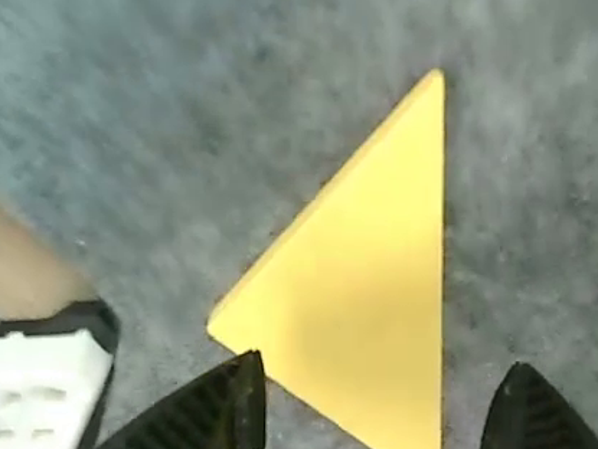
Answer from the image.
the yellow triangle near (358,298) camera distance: 14.4 centimetres
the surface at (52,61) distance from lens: 12.7 centimetres
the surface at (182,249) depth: 14.5 centimetres
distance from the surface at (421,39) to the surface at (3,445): 12.3 centimetres
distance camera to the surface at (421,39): 12.8 centimetres
